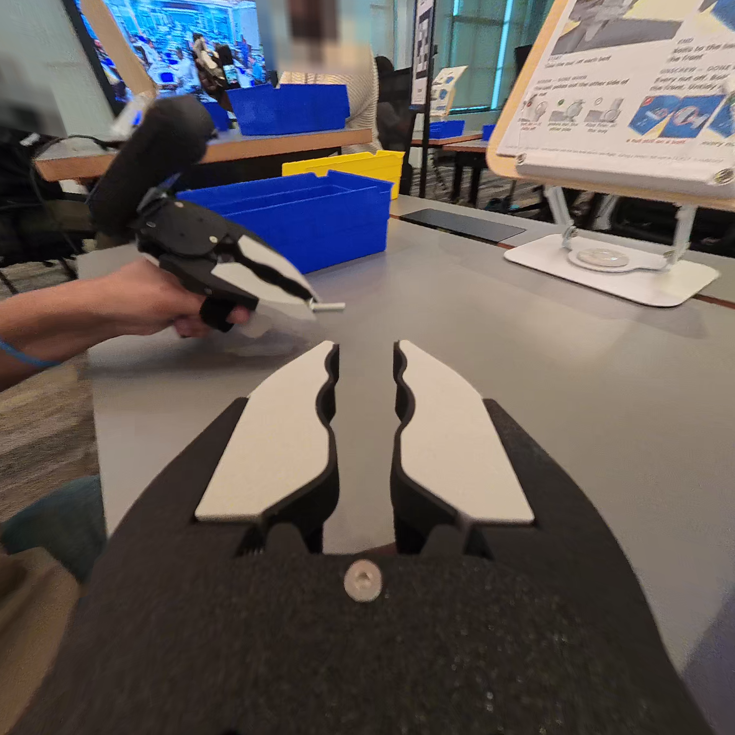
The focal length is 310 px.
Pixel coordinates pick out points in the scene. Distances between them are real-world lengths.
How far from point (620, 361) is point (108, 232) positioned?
17.50 inches

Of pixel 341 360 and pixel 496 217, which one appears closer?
pixel 341 360

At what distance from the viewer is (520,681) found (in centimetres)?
4.0

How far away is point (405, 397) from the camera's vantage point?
9.7 cm

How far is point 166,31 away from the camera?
2676 millimetres

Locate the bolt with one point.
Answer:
(330,307)

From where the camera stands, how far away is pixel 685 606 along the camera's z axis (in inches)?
5.78

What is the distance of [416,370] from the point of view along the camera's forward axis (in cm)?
10.6

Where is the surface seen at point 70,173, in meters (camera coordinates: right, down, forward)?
(-0.542, -0.355, 0.563)

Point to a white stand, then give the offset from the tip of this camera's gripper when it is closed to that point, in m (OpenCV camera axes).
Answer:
[612,266], offset (0.333, -0.127, 0.275)

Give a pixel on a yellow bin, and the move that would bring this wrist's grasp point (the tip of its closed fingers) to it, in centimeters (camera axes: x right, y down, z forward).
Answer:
(358, 165), offset (-2.1, -45.4, 56.3)

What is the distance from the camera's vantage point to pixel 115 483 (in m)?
0.214

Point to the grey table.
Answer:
(517, 378)

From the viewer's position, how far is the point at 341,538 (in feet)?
0.588

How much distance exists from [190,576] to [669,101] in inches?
19.49

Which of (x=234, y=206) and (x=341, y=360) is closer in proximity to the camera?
(x=341, y=360)

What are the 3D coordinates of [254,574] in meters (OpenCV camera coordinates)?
(-0.018, 0.034, 0.050)

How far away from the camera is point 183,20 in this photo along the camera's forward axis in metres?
2.700

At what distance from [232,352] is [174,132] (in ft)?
0.628

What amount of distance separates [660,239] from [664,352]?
161.5cm

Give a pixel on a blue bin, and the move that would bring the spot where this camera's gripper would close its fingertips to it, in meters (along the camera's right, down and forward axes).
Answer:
[310, 226], offset (-0.080, -0.187, 0.288)
